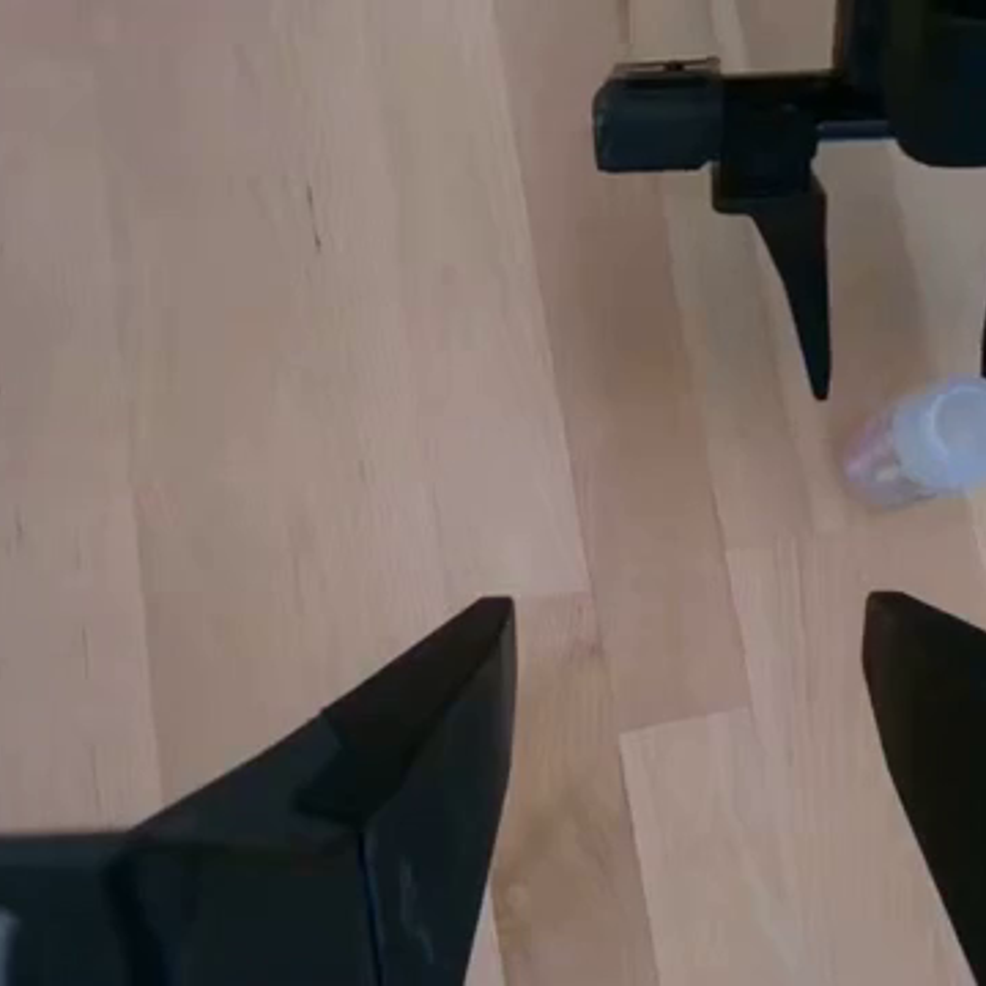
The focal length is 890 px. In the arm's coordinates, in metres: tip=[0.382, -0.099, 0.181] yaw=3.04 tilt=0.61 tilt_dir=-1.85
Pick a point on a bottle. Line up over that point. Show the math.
Bottle: pixel (932, 447)
Spot straight below the gripper: (575, 684)
Error right in the picture ≈ 0.101 m
Error up in the picture ≈ 0.069 m
Picture right, in the arm's axes = (cos(yaw), sin(yaw)) = (cos(3.04), sin(3.04)) = (-0.995, 0.101)
Picture up, in the arm's axes = (-sin(yaw), cos(yaw)) = (-0.101, -0.995)
Move = error right · picture right + error up · picture up = 0.101 · (-0.995, 0.101) + 0.069 · (-0.101, -0.995) = (-0.107, -0.058) m
Goal = tip + move = (0.382, -0.099) + (-0.107, -0.058) = (0.275, -0.157) m
Length of the move = √((-0.107)² + (-0.058)²) = 0.122 m
Already lined up (within 0.02 m)? 0.122 ≥ 0.02, so no
